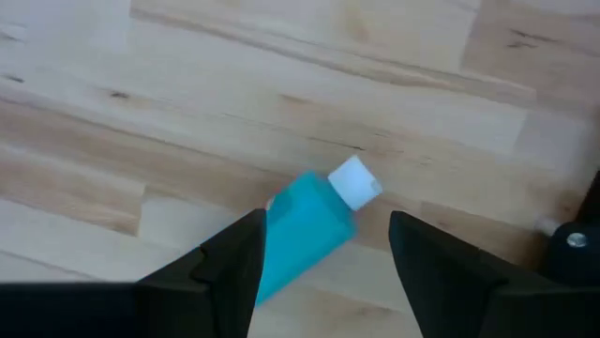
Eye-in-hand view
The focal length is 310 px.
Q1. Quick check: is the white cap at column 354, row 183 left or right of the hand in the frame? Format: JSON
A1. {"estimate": "right"}

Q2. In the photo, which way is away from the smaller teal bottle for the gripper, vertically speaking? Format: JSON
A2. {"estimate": "up"}

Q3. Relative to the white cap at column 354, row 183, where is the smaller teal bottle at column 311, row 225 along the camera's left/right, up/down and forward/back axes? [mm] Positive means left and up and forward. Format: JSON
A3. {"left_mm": 30, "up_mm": -24, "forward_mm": -24}

